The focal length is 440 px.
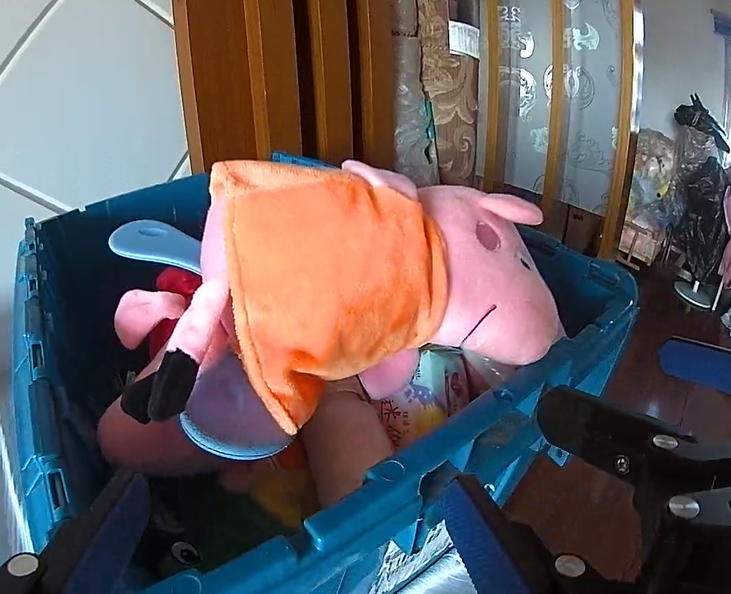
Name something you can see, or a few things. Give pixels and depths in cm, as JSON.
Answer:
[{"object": "blue plastic crate", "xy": [351, 539], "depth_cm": 14.1}, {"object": "orange dress", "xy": [337, 284], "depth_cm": 17.2}]

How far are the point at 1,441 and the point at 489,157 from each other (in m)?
1.413

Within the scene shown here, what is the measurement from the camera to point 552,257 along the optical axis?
350 mm

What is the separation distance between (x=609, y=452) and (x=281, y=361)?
0.120 m

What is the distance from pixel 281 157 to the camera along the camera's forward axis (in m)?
0.638

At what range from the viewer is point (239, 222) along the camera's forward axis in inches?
6.58

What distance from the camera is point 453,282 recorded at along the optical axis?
20.5 centimetres

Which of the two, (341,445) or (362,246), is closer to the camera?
(362,246)

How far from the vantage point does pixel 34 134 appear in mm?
553

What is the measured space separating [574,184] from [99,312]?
1.265 m

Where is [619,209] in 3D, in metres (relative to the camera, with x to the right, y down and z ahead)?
(0.711, -0.261, 1.053)

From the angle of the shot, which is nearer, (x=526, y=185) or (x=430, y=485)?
(x=430, y=485)

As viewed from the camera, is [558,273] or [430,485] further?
[558,273]

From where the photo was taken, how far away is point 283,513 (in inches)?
8.50

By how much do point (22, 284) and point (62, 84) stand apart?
0.515 m

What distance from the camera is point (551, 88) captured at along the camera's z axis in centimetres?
111.3

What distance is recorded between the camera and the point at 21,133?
0.534 meters

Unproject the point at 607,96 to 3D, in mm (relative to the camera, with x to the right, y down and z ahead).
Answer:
(702, -580, 1008)
